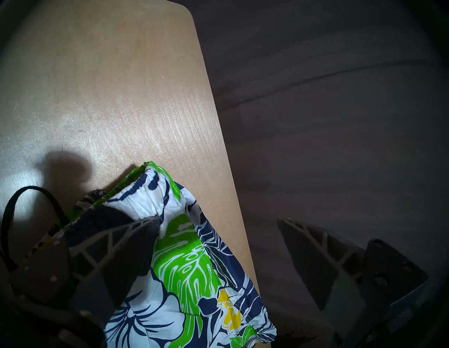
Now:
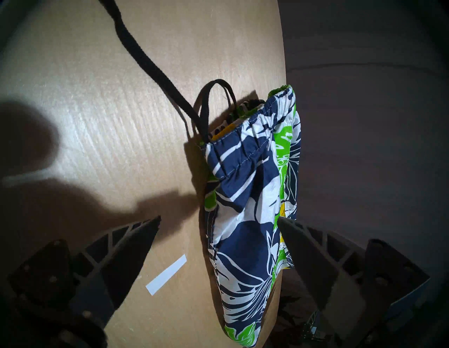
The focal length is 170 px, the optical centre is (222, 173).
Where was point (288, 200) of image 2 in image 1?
[227, 286]
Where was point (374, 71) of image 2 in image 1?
[368, 76]
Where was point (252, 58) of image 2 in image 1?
[109, 126]
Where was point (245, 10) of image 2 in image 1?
[91, 65]
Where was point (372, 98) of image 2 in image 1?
[372, 110]
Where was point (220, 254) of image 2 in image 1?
out of view
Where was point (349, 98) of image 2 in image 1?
[343, 115]
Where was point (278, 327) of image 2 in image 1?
out of view
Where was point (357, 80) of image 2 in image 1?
[349, 92]
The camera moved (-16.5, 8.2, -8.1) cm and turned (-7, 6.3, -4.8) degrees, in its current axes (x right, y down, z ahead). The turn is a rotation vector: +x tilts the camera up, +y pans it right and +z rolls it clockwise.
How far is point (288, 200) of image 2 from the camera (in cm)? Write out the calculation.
Same point in image 1: (227, 286)
Lens distortion: too large to triangulate
Depth by eye ≈ 33.2 cm
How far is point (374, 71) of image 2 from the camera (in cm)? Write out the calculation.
Same point in image 1: (368, 76)
Lens distortion: too large to triangulate
Depth by eye ≈ 55.6 cm
